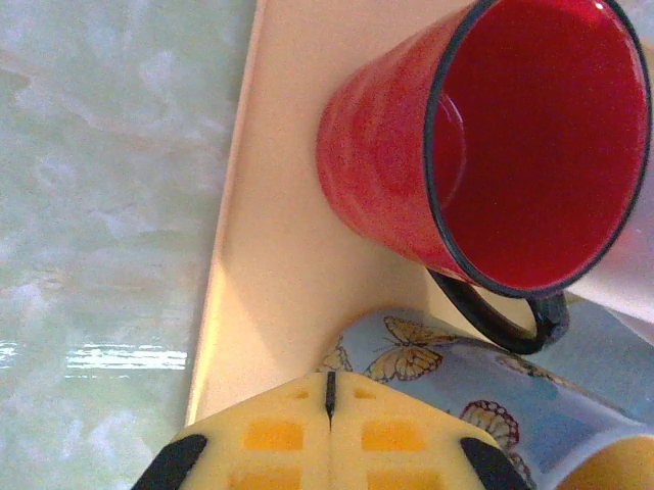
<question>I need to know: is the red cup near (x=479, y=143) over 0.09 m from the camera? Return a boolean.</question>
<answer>true</answer>
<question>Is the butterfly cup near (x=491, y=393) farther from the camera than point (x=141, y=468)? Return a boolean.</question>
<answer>false</answer>
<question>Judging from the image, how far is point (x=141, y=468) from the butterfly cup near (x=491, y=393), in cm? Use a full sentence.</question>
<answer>The real-world distance between point (x=141, y=468) and the butterfly cup near (x=491, y=393) is approximately 14.8 cm.</answer>
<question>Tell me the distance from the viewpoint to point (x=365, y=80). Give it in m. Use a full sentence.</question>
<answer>From the viewpoint of this photo, point (x=365, y=80) is 0.138 m away.</answer>
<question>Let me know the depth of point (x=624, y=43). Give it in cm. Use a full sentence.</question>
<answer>Point (x=624, y=43) sits 11.8 cm from the camera.</answer>
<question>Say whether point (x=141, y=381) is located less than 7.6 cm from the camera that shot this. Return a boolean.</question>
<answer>false</answer>
